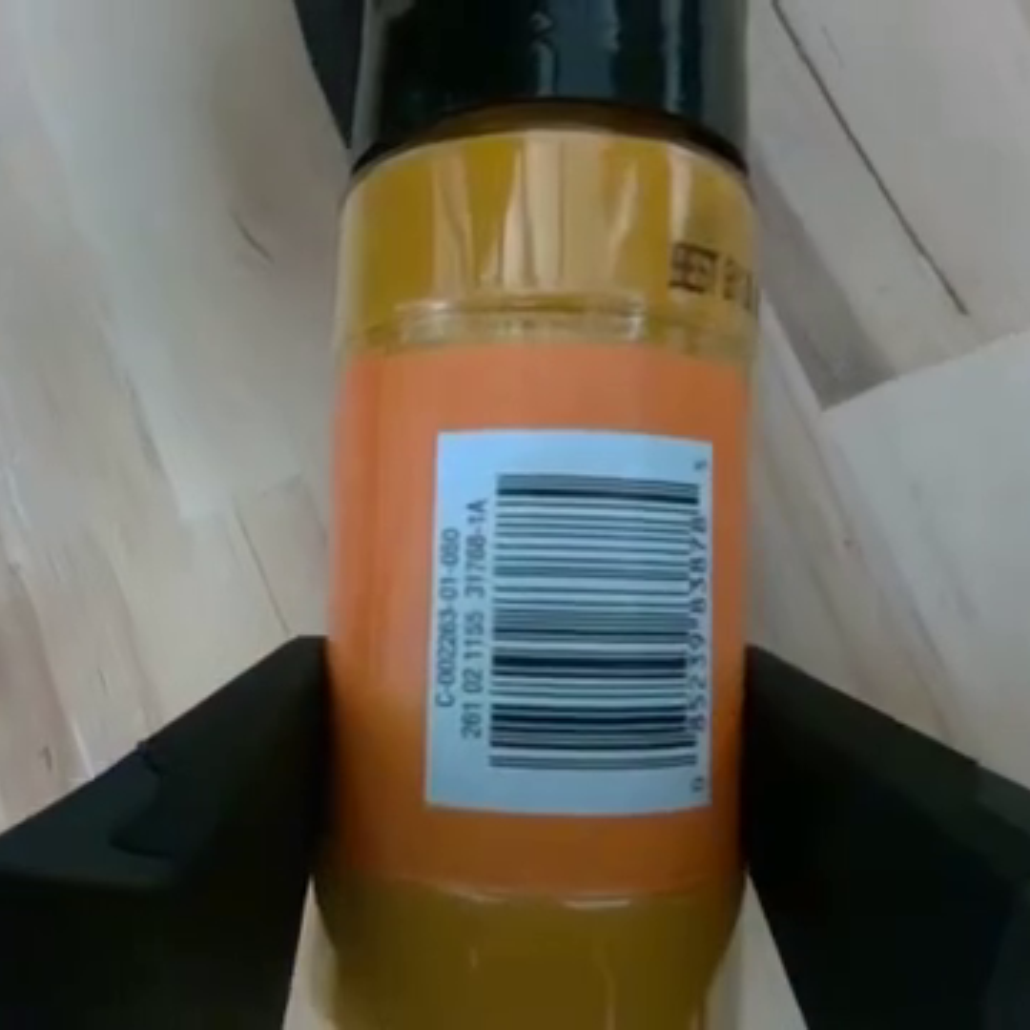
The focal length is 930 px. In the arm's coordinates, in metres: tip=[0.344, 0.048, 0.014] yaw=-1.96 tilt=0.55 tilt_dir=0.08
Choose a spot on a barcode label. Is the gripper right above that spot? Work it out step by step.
Barcode label: at (567, 622)
Going straight down, the gripper lands at: (531, 678)
Offset right in the image ≈ 0.008 m
Offset up in the image ≈ 0.007 m
Image right, in the arm's axes = (cos(yaw), sin(yaw)) = (cos(-1.96), sin(-1.96)) = (-0.379, -0.925)
Image up, in the arm's axes = (-sin(yaw), cos(yaw)) = (0.925, -0.379)
Move = offset right × image right + offset up × image up = 0.008 × (-0.379, -0.925) + 0.007 × (0.925, -0.379) = (0.003, -0.010) m
Goal = tip + move = (0.344, 0.048) + (0.003, -0.010) = (0.347, 0.038) m
Distance to move = √(0.003² + (-0.010)²) = 0.010 m
Lined up (within 0.02 m)? 0.010 < 0.02, so yes
